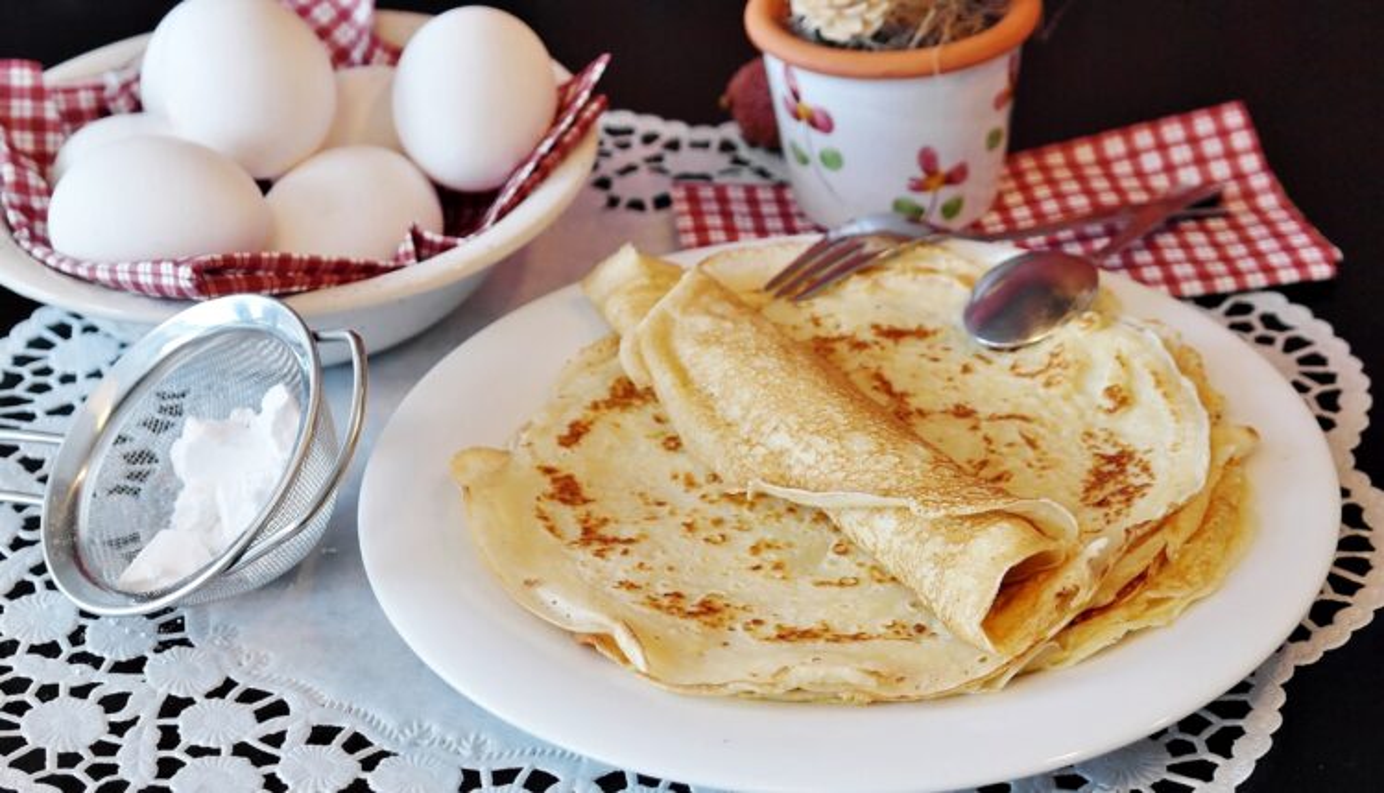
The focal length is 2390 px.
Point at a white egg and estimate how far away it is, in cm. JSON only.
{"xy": [155, 203], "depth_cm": 69.5}
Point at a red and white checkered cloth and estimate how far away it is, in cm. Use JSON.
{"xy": [1100, 185], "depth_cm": 83.5}
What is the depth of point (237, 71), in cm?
73.8
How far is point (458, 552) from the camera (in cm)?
63.5
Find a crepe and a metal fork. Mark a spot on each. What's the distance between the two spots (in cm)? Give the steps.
Crepe: at (787, 557), depth: about 62.8 cm
Metal fork: at (905, 231), depth: about 76.1 cm
Gap across the image: about 10.4 cm
Depth gap = 76.1 - 62.8 = 13.3 cm
Total distance = sqrt(gap across the image^2 + depth gap^2) = sqrt(10.4^2 + 13.3^2) = 16.9 cm
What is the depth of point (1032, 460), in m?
0.655
